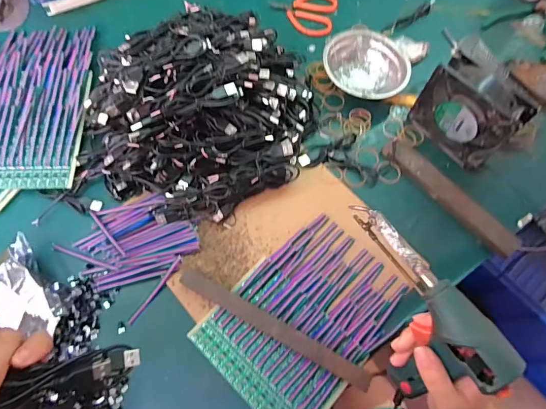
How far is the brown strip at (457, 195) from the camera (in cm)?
51.3
